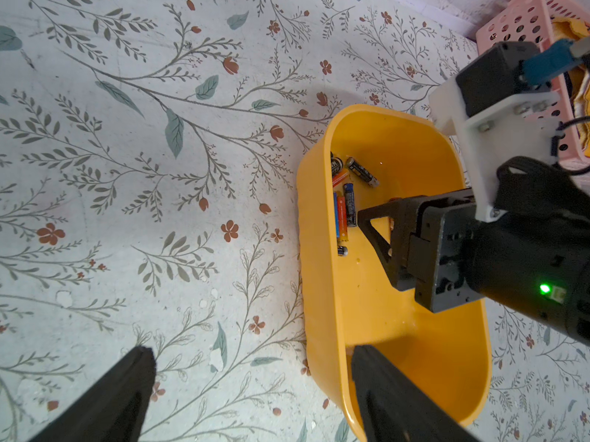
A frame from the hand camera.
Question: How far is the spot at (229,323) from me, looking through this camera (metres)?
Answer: The spot at (229,323) lies at roughly 0.199 m from the camera.

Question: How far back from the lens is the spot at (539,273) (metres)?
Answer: The spot at (539,273) has a depth from the camera of 0.139 m.

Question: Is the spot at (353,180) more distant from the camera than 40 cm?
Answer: no

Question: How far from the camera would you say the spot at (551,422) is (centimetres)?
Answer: From the viewpoint of this photo, the spot at (551,422) is 39.4 cm away.

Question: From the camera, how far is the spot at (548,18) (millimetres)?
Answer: The spot at (548,18) is at a depth of 395 mm.

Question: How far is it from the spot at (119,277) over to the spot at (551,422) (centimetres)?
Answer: The segment joining the spot at (119,277) and the spot at (551,422) has a length of 56.8 cm.

